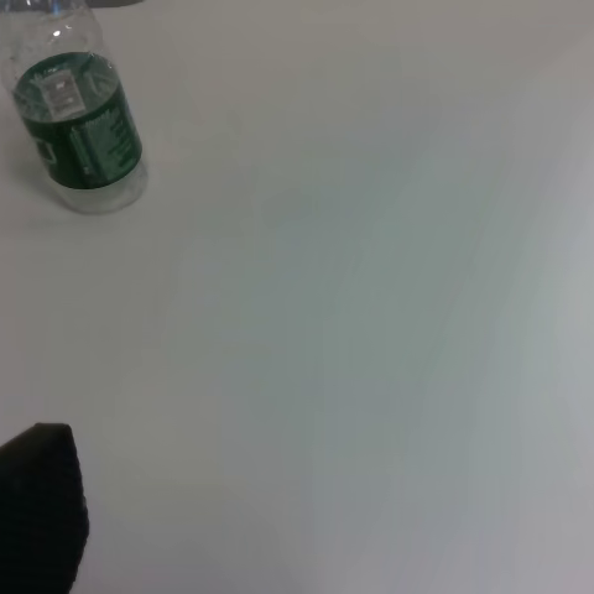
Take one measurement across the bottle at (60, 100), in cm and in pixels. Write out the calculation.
Real size ≈ 5.2 cm
Endpoints: (20, 116), (119, 78)
Size in the image = √((119 - 20)² + (116 - 78)²) = 106 px
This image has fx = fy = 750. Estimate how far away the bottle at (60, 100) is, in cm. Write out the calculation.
Depth = focal length · real size / size in the image = 750 · 5.2 / 106 = 36.8 cm
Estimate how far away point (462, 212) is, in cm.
47.3
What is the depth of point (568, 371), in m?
0.403
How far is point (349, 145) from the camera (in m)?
0.504
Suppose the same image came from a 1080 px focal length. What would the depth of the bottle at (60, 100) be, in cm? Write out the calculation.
Depth = focal length · real size / size in the image = 1080 · 5.2 / 106 = 53.0 cm
